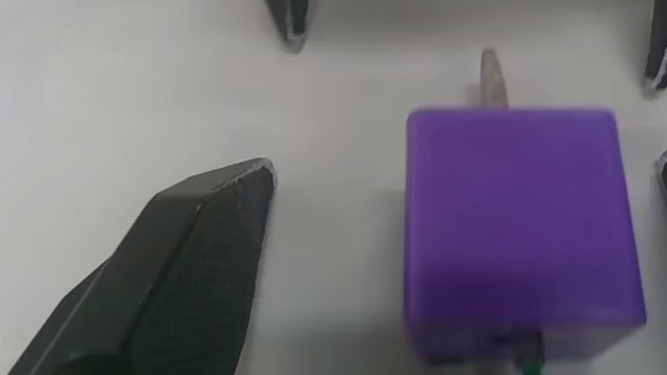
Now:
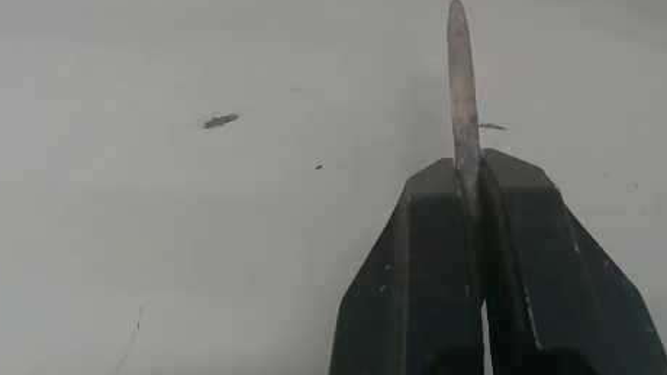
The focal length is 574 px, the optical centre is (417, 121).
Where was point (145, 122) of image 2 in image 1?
out of view
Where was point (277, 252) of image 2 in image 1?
out of view
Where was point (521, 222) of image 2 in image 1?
on the gripper
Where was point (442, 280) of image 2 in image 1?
on the gripper
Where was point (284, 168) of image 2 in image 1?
out of view
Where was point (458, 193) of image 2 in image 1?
on the gripper
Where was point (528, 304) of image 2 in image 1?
on the gripper
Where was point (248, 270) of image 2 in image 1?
out of view
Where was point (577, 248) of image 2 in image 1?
on the gripper
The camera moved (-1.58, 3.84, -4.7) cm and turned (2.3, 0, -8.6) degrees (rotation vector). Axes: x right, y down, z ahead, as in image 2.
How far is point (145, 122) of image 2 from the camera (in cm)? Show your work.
Same point in image 1: out of view, so can't triangulate
Depth by eye ≈ 12.4 cm
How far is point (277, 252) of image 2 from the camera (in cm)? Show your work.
Same point in image 1: out of view, so can't triangulate
Depth by eye ≈ 10.8 cm
